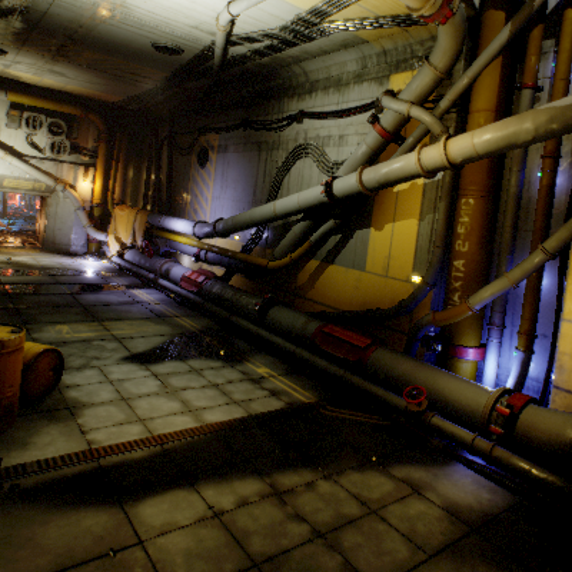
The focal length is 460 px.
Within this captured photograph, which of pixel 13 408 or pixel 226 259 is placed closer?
pixel 13 408

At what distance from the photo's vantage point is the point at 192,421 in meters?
6.89

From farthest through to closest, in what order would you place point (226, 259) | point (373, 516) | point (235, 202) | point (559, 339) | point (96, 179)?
point (96, 179), point (235, 202), point (226, 259), point (559, 339), point (373, 516)

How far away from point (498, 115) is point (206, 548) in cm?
762

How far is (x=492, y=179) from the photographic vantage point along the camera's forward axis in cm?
778

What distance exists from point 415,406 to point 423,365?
99cm

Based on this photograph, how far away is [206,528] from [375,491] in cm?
200

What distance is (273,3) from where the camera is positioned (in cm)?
841

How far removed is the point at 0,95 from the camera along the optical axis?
18336mm

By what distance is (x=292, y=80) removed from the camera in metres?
12.6

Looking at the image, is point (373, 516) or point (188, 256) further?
point (188, 256)

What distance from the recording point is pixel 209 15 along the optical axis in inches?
370

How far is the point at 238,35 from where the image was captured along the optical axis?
33.9 feet

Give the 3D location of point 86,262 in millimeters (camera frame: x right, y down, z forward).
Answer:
(-8245, -1105, 19595)

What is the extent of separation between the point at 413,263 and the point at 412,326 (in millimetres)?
1389

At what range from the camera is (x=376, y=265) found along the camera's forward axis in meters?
10.1

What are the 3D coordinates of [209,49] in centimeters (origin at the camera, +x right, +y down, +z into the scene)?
(-197, -611, 1121)

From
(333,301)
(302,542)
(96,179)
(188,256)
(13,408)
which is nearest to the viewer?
(302,542)

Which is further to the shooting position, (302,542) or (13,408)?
(13,408)

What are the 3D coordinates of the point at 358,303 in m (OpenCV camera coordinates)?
(1.69, 0.36, 10.62)

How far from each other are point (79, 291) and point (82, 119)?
420 inches

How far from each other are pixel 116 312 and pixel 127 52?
24.5 ft

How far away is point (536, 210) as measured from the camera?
7.29 metres
